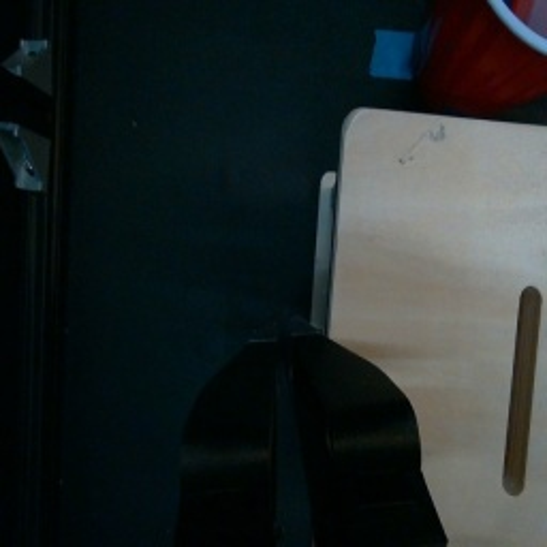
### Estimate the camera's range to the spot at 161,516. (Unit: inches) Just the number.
11.7

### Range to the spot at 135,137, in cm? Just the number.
29.0

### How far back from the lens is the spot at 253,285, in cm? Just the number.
28.8

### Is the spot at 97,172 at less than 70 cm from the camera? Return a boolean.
true

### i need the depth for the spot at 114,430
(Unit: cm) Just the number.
29.8

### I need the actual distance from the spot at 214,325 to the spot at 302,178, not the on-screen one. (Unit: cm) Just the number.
12.1

